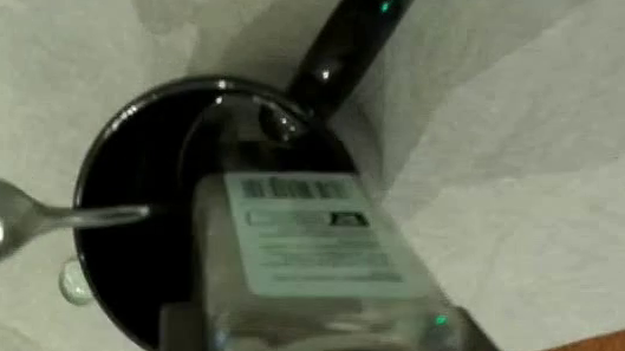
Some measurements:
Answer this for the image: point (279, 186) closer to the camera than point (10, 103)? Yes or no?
yes

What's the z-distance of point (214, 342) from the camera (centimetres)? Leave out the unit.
14.9

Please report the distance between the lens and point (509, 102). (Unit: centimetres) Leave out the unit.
31.1

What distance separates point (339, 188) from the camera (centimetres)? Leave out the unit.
20.9

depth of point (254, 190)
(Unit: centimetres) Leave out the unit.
20.4

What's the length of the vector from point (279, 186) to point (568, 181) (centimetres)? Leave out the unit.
14.1

